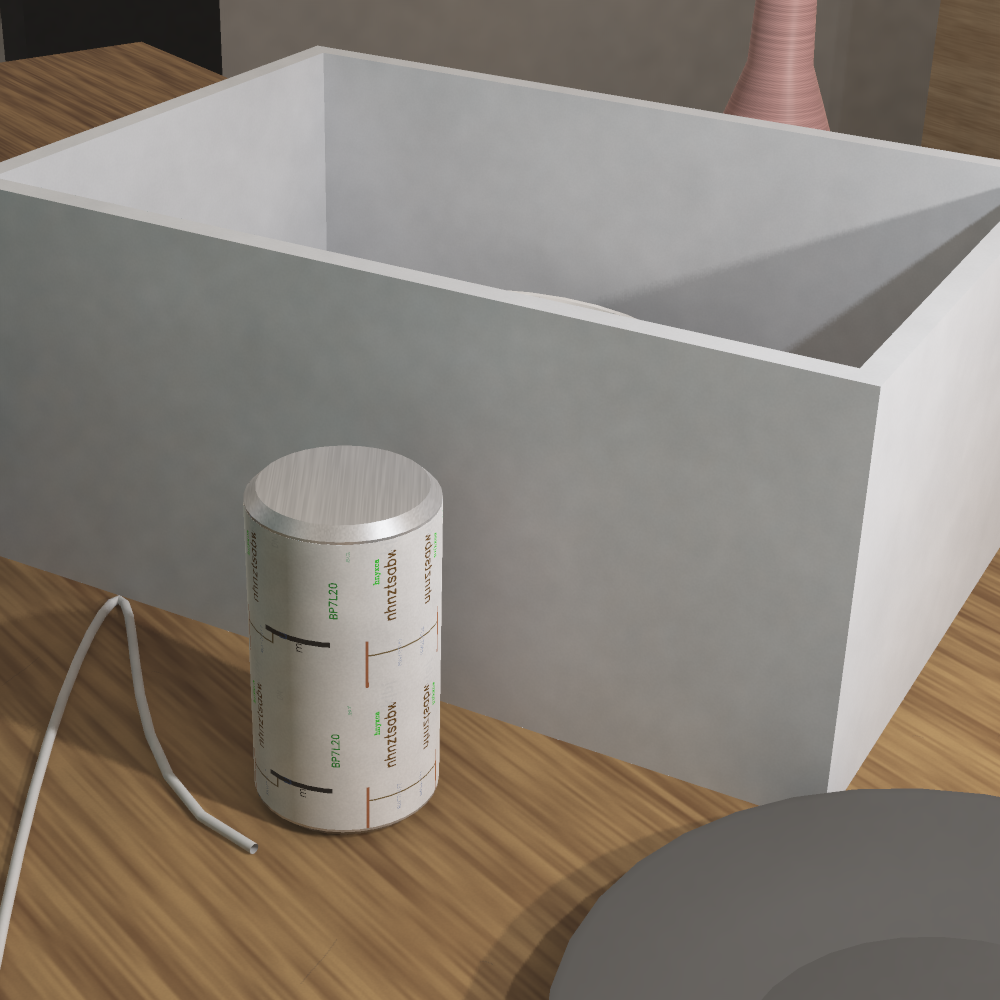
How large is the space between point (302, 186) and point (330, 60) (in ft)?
0.209

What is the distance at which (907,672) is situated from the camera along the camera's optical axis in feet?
2.384

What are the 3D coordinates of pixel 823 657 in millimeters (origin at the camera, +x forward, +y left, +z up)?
(630, -109, -53)

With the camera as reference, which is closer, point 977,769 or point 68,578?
point 977,769

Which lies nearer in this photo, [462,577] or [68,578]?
[462,577]

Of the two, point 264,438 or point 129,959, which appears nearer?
point 129,959

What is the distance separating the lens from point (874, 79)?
162.34 inches

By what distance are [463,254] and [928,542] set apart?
1.071 ft

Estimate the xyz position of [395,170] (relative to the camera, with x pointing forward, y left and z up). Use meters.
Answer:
(0.935, 0.052, 0.166)

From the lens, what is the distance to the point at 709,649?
0.651 meters

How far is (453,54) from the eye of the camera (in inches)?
146.07

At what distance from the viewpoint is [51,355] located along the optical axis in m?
0.749

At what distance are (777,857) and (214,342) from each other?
0.924 ft

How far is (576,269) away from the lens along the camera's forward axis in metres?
0.908

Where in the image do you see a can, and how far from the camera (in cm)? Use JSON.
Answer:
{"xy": [344, 636], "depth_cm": 60.5}

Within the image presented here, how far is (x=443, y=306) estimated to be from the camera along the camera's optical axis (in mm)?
647

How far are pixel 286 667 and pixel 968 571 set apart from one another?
0.322 m

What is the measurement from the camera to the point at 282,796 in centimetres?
64.3
